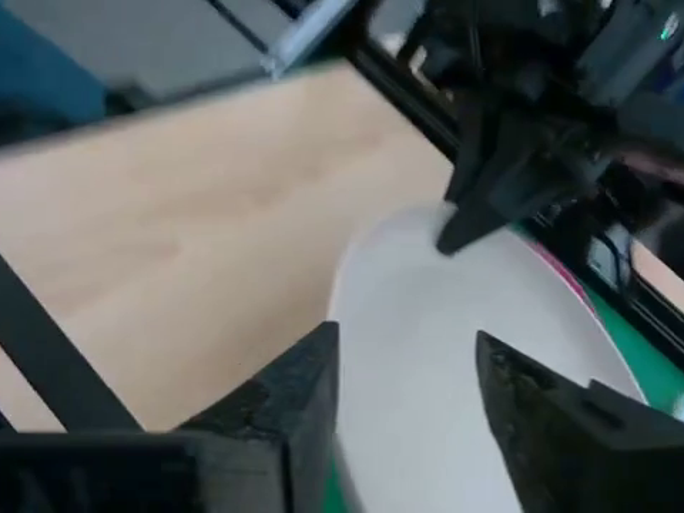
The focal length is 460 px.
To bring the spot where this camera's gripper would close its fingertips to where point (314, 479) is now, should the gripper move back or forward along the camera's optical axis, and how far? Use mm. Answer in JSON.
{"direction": "back", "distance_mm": 29}

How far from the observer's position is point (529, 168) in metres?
0.222

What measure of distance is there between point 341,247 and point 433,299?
114 millimetres

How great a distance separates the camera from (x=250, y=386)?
0.074 m

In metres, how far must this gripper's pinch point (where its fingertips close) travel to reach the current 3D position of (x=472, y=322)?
0.155

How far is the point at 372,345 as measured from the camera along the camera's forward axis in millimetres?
199

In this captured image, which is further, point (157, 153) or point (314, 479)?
point (157, 153)

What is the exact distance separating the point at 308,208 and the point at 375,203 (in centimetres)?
6.2

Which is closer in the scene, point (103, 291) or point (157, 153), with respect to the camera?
point (103, 291)

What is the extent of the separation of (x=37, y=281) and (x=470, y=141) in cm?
23.7

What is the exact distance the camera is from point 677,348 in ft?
1.617

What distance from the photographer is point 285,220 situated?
335 mm

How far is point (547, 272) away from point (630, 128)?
0.110 m

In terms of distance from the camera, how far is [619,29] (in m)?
0.197

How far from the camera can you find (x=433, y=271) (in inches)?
9.69

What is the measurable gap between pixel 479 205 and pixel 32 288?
0.760ft

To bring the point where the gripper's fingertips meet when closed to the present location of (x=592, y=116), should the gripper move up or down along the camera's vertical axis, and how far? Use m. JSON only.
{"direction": "up", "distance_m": 0.081}

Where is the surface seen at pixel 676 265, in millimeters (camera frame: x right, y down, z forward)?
(1761, 48, 2341)

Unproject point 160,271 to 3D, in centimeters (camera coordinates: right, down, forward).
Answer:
(-10.7, 0.9, 27.4)

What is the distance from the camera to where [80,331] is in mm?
237

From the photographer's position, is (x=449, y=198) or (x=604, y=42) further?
(x=449, y=198)

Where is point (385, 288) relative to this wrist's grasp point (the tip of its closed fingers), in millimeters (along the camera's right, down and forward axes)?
(6, -4, 108)

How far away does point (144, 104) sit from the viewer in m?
0.388

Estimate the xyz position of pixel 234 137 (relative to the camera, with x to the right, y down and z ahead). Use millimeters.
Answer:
(-83, -93, 362)

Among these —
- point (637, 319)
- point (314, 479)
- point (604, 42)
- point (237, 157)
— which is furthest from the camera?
point (637, 319)

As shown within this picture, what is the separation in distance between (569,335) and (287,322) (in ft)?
0.551

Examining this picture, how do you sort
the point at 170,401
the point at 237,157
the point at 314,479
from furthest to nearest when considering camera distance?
the point at 237,157 > the point at 170,401 > the point at 314,479
